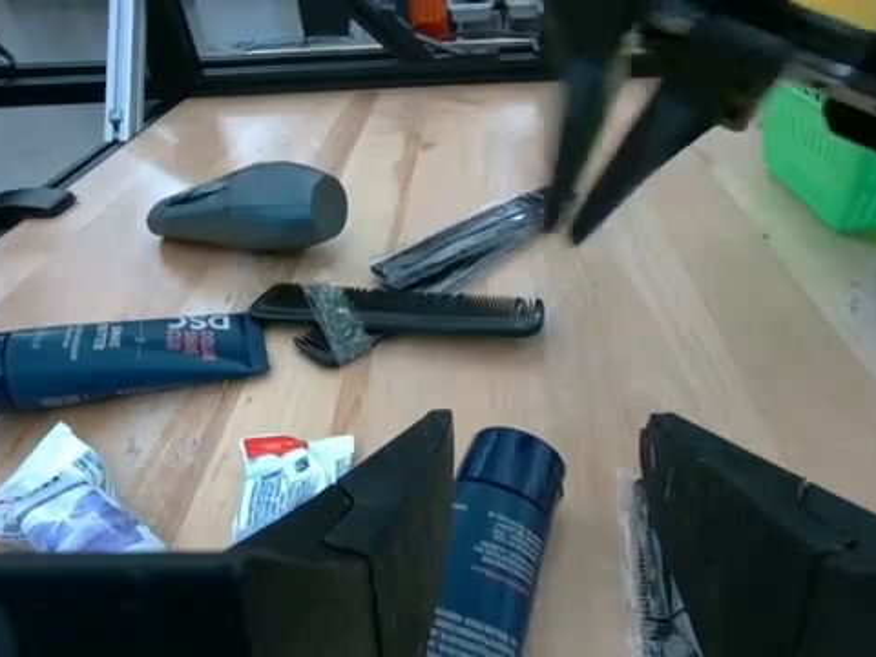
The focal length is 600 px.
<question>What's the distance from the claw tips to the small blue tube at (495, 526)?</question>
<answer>approx. 4 cm</answer>
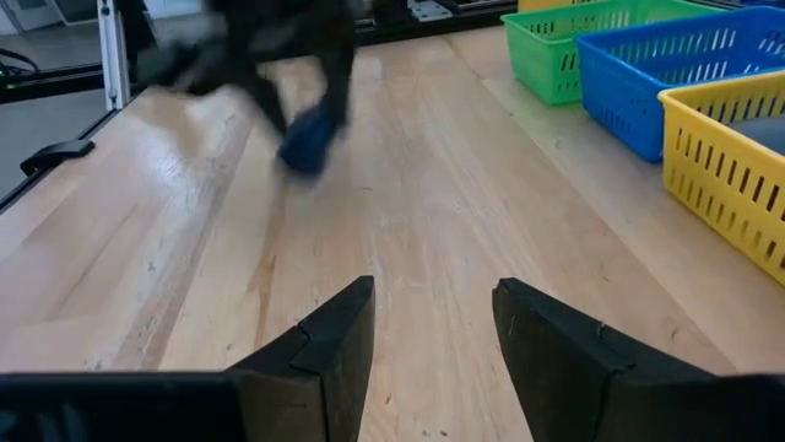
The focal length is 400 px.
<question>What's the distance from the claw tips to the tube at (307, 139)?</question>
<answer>approx. 16 cm</answer>
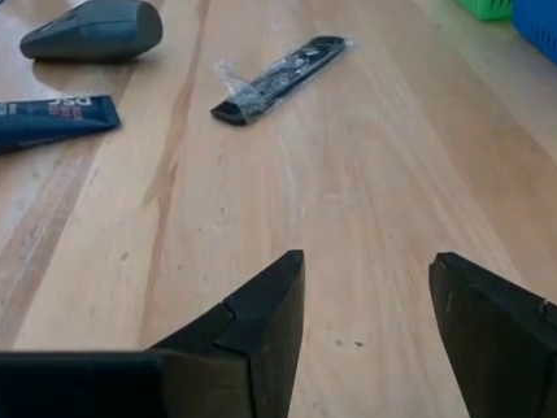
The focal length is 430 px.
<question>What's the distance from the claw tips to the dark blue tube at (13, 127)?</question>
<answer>approx. 22 cm</answer>
